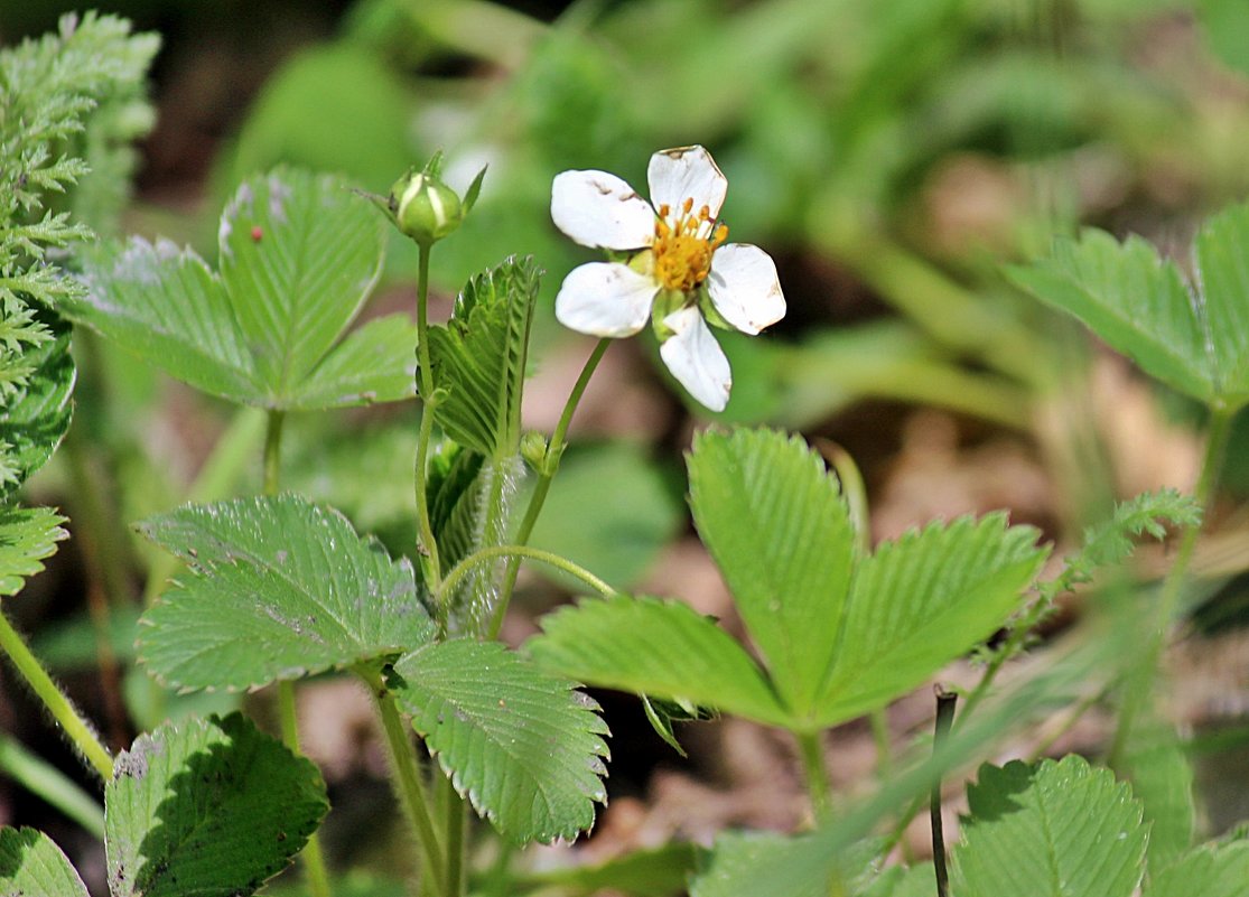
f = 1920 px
Tell me how far into the scene the white petal located at [697, 358] sits, measured from the camera. Roughly is fine. Say it as you would aloud.
=> Fourteen centimetres
For this image, determine the depth of the hairy flower stem located at [427, 428]. Roughly is fine. Say it as you would aloud.
=> Fourteen centimetres
If I drew a straight line from the white strawberry flower located at [665, 267] to the spot at pixel [329, 747], how long would it be? Roughly is fine. Say it as you would aloud.
=> Nine centimetres
